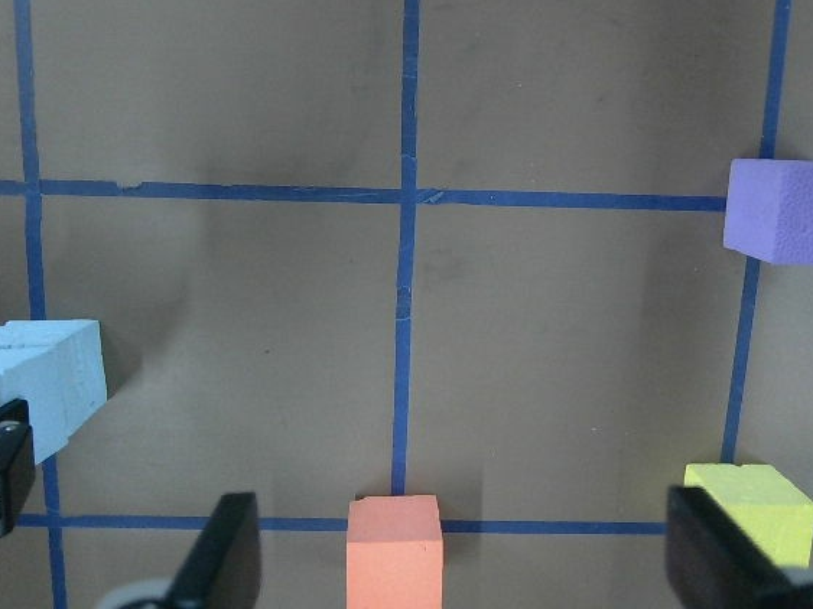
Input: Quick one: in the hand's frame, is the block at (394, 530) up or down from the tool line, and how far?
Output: Down: 14.8 cm.
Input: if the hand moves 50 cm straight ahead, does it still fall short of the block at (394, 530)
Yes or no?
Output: No.
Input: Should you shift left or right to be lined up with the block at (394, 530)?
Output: left
